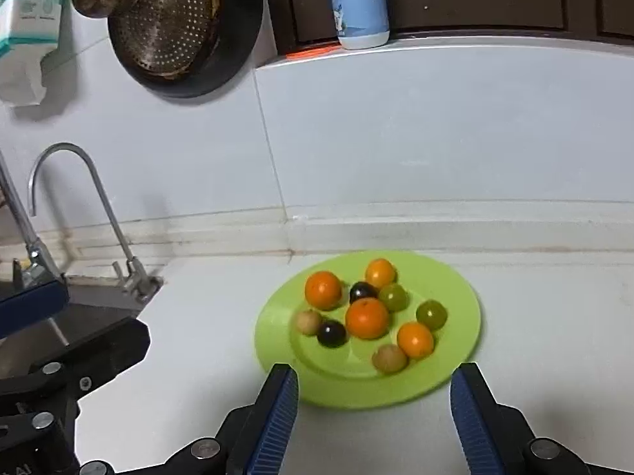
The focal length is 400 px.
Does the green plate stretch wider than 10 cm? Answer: Yep.
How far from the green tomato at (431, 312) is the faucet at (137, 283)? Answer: 41 cm.
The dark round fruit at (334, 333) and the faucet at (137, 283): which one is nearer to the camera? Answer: The dark round fruit.
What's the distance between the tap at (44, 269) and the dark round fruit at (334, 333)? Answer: 58 cm.
